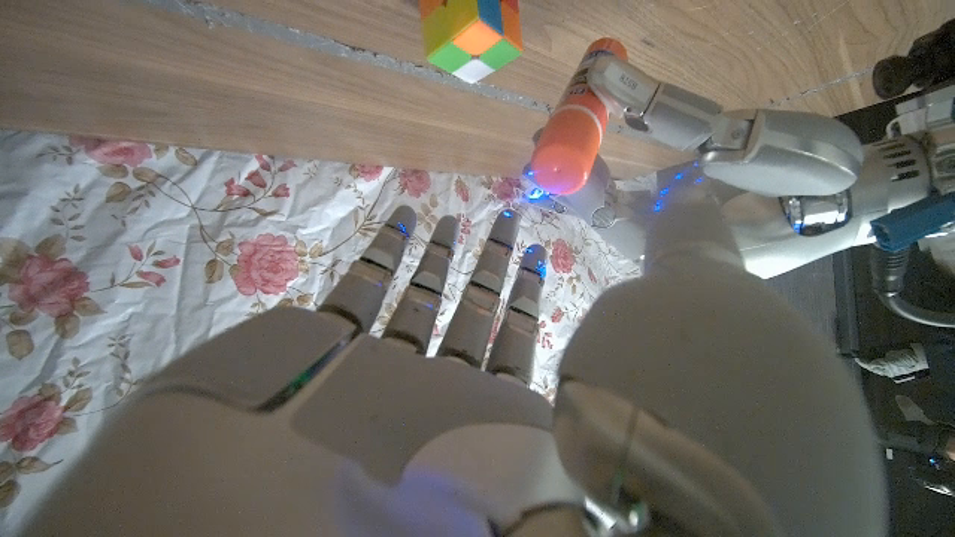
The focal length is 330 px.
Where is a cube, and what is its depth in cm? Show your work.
Position in the image: (469, 27)
Edges: (426, 41), (521, 41)
Size in pixels = 521 - 426 = 95 px
Actual size ~ 6.4 cm
Distance from the camera = focal length * actual size / size in pixels = 330 * 6.4 / 95 = 22.2 cm
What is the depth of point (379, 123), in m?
0.414
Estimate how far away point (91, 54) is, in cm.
25.0
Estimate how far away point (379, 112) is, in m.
0.388
